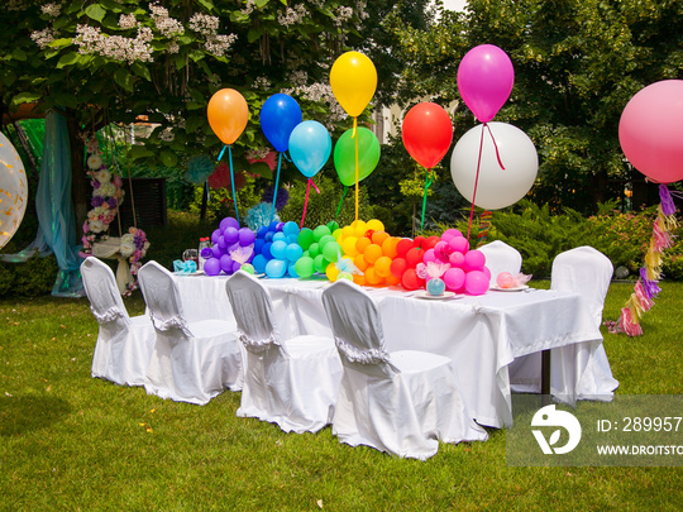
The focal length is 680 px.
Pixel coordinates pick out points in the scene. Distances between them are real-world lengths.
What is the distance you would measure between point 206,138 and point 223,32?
5.67 feet

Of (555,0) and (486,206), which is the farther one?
(555,0)

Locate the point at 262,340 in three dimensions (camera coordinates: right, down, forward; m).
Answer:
(-0.51, 0.54, 4.34)

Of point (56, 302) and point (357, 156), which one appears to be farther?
point (56, 302)

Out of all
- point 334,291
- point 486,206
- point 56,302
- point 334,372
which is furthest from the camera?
point 56,302

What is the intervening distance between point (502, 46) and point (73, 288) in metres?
8.90

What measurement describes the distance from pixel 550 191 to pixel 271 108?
30.6ft

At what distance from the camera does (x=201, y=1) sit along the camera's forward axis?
285 inches

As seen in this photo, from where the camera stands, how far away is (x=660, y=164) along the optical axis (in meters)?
5.46

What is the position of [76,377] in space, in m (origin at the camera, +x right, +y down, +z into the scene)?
(-2.20, 1.01, 5.54)

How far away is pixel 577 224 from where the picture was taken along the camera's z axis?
1029 centimetres

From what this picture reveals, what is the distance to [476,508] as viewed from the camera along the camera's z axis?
325 cm

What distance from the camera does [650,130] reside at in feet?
17.5

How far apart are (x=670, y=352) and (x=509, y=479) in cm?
324

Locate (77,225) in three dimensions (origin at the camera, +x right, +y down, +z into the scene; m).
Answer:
(-3.85, -0.44, 9.71)

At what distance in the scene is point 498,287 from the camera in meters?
4.77

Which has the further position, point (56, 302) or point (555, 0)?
point (555, 0)

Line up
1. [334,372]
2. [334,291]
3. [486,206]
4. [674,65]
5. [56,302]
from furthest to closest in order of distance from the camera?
[674,65] → [56,302] → [486,206] → [334,372] → [334,291]

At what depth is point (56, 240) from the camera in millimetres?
9056

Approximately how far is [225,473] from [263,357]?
0.94m

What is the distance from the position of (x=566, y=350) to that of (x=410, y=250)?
4.06 feet

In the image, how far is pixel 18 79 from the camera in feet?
25.3

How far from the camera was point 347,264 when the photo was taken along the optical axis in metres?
5.09
